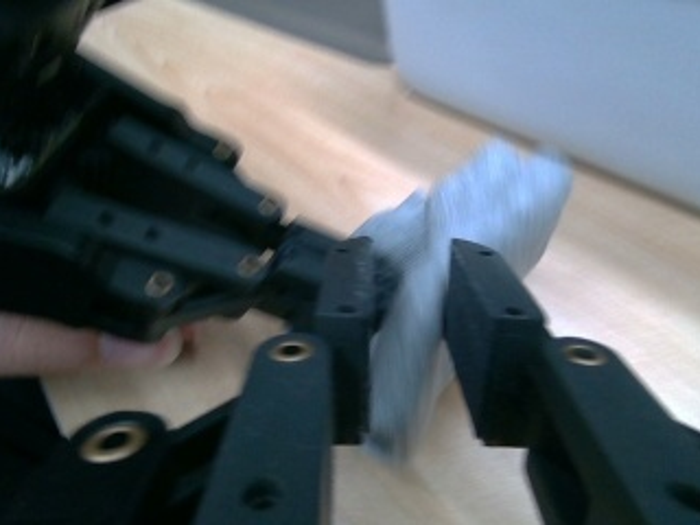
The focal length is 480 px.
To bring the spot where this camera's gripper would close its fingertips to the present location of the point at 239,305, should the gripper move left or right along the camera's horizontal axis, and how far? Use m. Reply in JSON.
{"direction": "left", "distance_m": 0.042}

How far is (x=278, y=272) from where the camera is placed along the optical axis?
124 millimetres

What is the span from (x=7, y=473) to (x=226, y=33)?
11.30 inches

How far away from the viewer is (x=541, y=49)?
0.17 metres

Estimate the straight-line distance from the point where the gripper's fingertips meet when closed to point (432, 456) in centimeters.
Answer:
5.3

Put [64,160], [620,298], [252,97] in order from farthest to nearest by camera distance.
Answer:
[252,97] > [620,298] > [64,160]

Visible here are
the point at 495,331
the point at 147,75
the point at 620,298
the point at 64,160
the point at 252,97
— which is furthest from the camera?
the point at 147,75

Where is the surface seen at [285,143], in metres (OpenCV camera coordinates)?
(-0.032, -0.060, 0.240)

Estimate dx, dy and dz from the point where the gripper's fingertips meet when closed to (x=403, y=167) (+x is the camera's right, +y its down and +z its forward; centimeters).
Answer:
(1.0, -4.9, 10.2)

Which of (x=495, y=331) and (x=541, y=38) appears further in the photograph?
(x=541, y=38)

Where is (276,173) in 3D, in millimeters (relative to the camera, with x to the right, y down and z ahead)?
(-34, -42, 225)

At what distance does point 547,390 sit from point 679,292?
0.388 ft

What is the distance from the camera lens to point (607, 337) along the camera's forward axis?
14.6cm

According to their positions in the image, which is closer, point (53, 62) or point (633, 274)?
point (53, 62)

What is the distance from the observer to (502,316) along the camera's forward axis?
0.07m

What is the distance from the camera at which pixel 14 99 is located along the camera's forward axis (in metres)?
0.11

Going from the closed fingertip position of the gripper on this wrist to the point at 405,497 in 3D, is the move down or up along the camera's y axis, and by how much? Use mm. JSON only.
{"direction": "down", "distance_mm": 57}

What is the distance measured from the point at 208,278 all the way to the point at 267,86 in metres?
0.19

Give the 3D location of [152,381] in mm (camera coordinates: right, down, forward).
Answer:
(-67, 40, 164)

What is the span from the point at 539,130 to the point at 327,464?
18.4 centimetres

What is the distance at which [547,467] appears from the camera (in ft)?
0.22

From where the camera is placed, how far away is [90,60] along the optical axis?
135 mm

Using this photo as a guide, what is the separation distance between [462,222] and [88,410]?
138mm

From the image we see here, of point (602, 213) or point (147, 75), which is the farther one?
point (147, 75)

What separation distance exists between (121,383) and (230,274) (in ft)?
0.26

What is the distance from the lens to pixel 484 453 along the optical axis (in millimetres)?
130

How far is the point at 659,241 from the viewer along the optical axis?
165 mm
